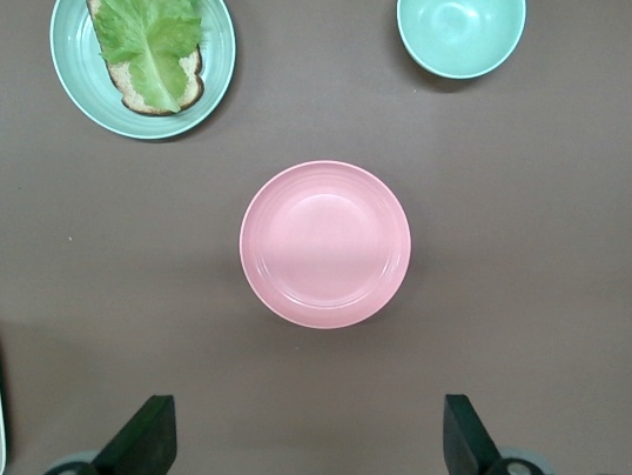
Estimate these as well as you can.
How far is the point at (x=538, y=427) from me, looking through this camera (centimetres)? 58.0 cm
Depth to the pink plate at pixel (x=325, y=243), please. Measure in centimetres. 55.2 cm
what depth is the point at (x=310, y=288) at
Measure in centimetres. 56.0 cm
